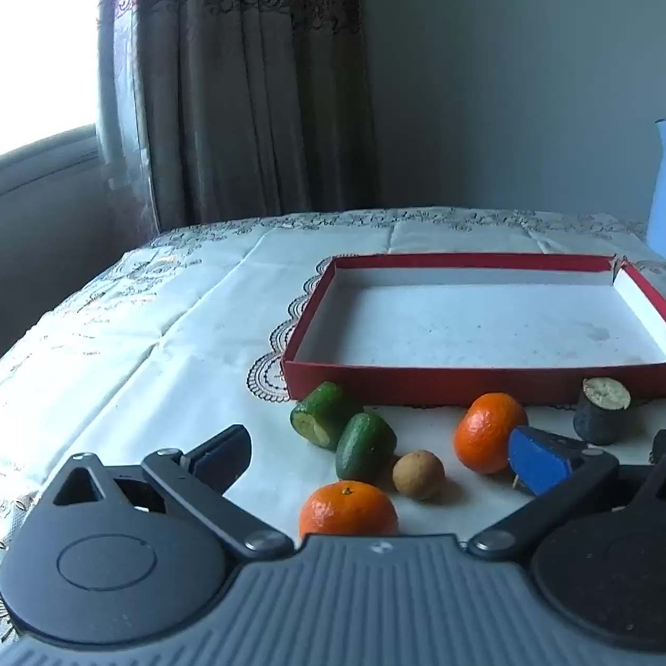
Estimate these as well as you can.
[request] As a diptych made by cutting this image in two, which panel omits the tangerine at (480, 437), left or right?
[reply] left
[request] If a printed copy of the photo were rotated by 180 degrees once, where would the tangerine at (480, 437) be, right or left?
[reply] left
